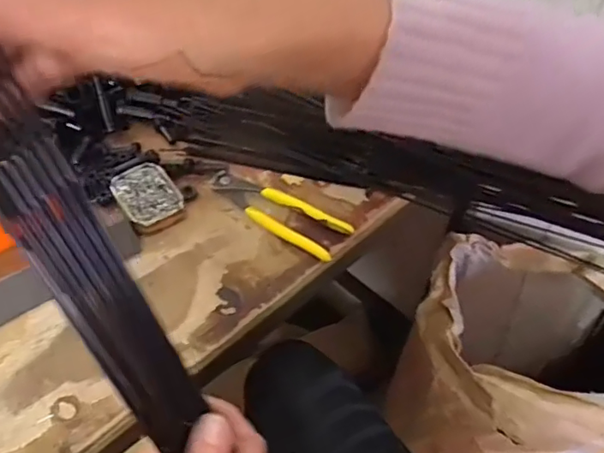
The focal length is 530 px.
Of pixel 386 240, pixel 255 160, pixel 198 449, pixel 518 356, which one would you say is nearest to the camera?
pixel 198 449

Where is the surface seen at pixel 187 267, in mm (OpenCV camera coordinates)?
(-118, 42, 538)

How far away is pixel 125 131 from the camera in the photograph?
2.147ft

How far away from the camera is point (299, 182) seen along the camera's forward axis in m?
0.60

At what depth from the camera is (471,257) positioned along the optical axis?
79.6 cm

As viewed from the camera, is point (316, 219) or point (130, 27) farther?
point (316, 219)

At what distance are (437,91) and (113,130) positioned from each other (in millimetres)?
526

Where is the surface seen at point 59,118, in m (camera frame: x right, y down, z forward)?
(-0.289, -0.128, 0.620)

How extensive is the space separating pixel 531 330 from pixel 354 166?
18.39 inches

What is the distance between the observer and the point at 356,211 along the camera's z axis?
57.5 centimetres

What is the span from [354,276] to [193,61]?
979 millimetres

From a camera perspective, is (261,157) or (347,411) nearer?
(347,411)

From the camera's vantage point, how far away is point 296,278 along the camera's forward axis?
1.705ft

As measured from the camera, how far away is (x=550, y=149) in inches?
9.77

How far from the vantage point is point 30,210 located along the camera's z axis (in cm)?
21.1

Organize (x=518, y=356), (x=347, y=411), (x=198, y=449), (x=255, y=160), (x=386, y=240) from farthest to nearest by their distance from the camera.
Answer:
(x=386, y=240) > (x=518, y=356) > (x=255, y=160) > (x=347, y=411) > (x=198, y=449)

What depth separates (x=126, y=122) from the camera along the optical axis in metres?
0.65

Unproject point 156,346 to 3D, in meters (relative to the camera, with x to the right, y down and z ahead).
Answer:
(-0.070, 0.058, 0.249)

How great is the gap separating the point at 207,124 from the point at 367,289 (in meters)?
0.61

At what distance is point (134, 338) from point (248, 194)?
1.184ft

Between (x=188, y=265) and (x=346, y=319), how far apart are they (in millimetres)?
758

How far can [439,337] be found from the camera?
0.65 m

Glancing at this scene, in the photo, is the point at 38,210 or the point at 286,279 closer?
the point at 38,210
